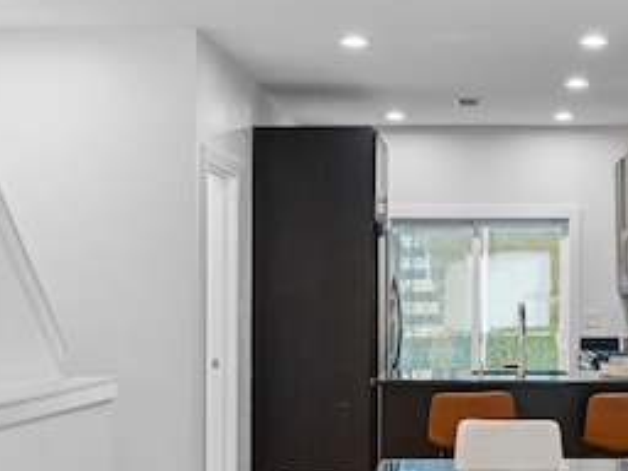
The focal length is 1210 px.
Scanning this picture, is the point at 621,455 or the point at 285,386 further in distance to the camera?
the point at 285,386

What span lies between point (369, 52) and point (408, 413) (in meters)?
2.05

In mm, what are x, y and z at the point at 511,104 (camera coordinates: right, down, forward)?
(1385, -920, 8411)

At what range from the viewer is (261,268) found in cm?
730

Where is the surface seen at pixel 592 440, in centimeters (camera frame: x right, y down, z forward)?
(130, 96, 552)

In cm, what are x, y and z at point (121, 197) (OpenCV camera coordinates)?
(-96, -19, 624)

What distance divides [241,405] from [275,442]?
31cm

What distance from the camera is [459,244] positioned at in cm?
954

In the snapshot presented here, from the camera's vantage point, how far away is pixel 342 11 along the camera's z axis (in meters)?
5.83

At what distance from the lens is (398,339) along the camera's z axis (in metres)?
8.48

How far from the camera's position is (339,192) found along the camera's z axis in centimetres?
726

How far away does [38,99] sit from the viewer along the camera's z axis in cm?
632

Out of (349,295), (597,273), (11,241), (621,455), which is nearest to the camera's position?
(11,241)

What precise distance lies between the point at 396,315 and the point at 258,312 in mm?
1405

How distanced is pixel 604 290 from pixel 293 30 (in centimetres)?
410

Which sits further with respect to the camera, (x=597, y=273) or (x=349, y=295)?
(x=597, y=273)

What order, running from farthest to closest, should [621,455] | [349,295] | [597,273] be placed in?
[597,273], [349,295], [621,455]

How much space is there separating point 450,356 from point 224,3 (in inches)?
180

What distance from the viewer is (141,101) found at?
20.5 feet

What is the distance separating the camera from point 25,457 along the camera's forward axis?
4.20 metres

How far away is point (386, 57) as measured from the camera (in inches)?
272

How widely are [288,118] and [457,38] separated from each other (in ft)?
9.00

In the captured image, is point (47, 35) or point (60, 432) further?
point (47, 35)
